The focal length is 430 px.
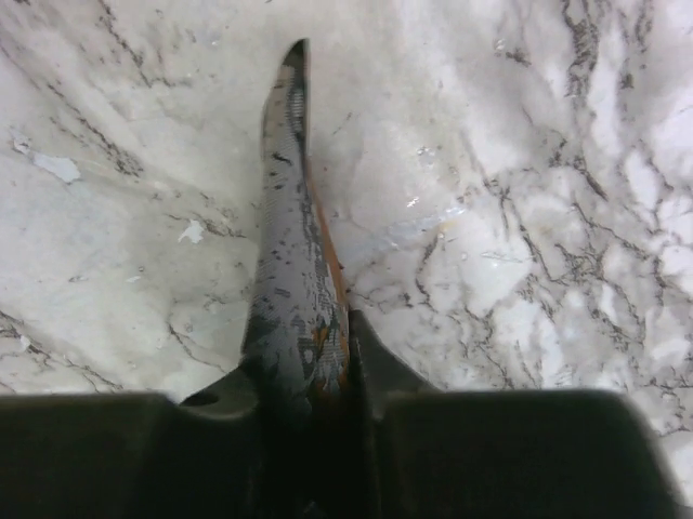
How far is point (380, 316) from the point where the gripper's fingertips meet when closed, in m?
0.019

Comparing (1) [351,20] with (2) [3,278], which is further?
(2) [3,278]

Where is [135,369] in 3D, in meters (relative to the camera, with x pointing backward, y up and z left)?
(-0.159, -0.040, 0.081)

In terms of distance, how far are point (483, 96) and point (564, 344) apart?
107mm

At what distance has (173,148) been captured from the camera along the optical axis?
124 millimetres

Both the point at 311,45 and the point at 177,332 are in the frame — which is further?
the point at 177,332

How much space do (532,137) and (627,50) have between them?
0.035 m

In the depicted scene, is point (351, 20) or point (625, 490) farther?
point (351, 20)

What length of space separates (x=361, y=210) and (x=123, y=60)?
0.078 meters

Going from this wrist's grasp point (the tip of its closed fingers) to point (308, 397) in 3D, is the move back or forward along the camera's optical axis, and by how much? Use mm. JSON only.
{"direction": "back", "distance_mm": 61}

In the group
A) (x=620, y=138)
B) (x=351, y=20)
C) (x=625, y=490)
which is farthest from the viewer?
(x=620, y=138)

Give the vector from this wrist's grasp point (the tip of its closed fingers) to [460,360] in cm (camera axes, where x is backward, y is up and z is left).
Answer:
(-2.2, -2.0, -5.1)

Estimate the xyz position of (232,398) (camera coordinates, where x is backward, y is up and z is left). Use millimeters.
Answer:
(-74, -24, 20)

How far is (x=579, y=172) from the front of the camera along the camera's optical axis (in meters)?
0.138

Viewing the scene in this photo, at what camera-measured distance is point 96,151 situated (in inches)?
4.80

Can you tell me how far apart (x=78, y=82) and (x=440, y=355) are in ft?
0.490

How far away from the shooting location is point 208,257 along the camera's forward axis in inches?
5.53

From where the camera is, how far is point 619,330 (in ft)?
0.562

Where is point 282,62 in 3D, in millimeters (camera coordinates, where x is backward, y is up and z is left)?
(-113, 54, 18)

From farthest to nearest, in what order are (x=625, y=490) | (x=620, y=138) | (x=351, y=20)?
(x=620, y=138) → (x=351, y=20) → (x=625, y=490)

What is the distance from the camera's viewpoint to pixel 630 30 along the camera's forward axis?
120 millimetres

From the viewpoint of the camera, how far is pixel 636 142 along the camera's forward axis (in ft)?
0.444

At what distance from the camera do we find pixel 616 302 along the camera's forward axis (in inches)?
6.47

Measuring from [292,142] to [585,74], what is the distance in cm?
9.3

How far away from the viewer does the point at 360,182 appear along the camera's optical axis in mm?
133

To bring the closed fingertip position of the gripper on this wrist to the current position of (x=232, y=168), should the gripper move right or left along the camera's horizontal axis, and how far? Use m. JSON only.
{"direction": "left", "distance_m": 0.030}

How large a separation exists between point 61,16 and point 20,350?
113 mm
